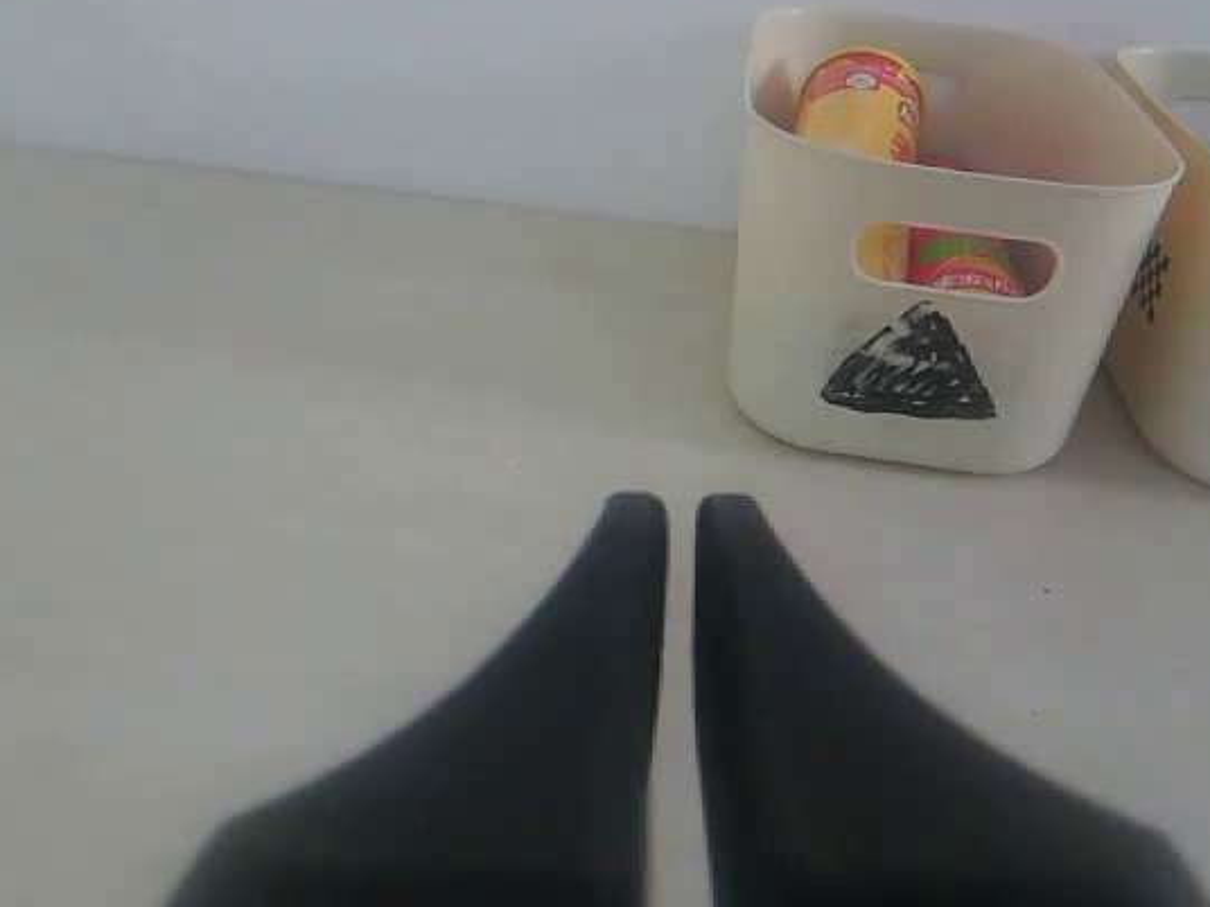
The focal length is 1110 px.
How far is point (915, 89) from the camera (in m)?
0.600
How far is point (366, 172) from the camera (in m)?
0.676
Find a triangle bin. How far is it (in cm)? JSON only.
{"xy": [779, 344], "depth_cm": 45.6}
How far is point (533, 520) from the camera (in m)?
0.423
